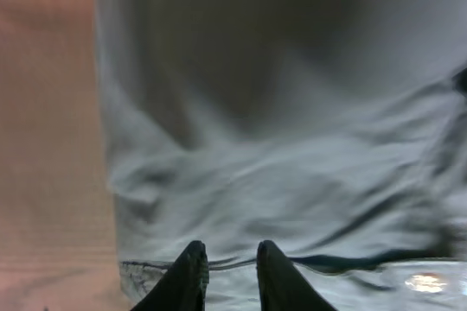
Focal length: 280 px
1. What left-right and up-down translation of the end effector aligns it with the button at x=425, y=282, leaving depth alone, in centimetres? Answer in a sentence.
For the TCP to aim directly at the button at x=425, y=282, the required in-plane correction is 18.1 centimeters to the right and 14.9 centimeters down.
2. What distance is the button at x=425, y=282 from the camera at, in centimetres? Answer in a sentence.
The range from the camera to the button at x=425, y=282 is 26.0 centimeters.
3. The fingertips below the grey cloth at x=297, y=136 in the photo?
Yes.
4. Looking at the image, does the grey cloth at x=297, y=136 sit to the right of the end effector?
Yes
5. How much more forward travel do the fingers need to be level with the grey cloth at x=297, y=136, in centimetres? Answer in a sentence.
The approach-axis offset between the TCP and the grey cloth at x=297, y=136 is 10.8 centimeters.
